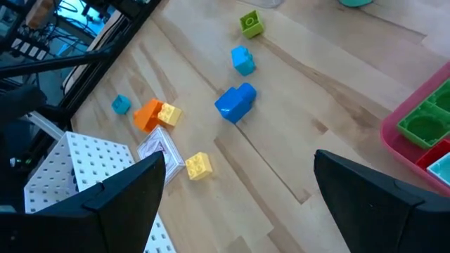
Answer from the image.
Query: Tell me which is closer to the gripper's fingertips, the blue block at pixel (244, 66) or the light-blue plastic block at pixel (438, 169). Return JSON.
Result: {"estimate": "light-blue plastic block"}
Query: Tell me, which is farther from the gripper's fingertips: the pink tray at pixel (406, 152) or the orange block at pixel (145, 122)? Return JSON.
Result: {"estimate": "orange block"}
